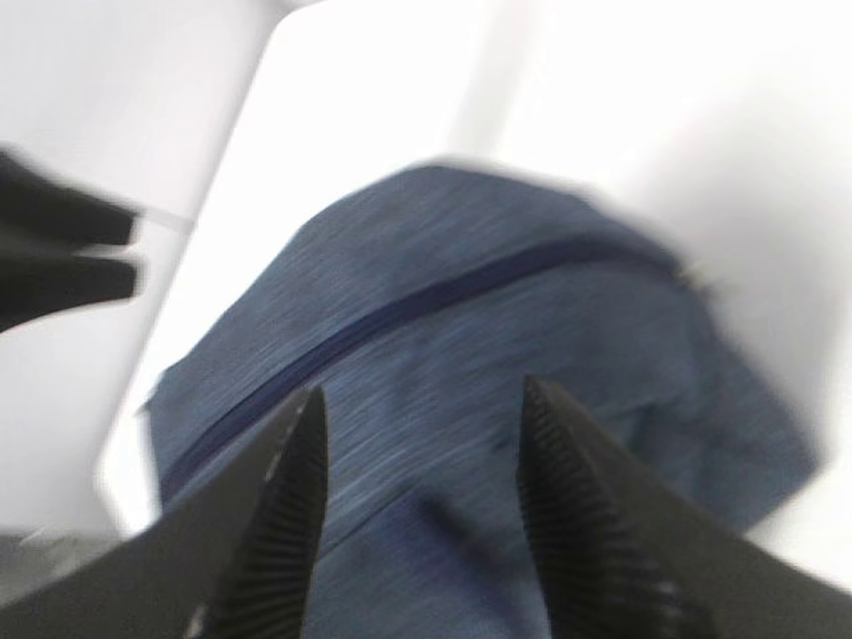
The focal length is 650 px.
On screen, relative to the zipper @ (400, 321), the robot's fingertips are lower.
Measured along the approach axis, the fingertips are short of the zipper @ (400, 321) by 2.9 inches.
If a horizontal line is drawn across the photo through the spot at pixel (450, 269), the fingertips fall below it.
